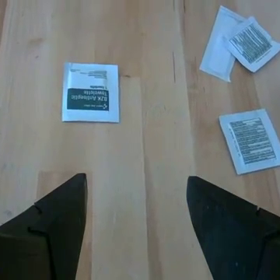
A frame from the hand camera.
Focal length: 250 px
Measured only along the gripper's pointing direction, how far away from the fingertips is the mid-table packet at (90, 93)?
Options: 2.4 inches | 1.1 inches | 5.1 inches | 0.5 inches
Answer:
5.1 inches
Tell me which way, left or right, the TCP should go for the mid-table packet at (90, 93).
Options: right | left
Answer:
left
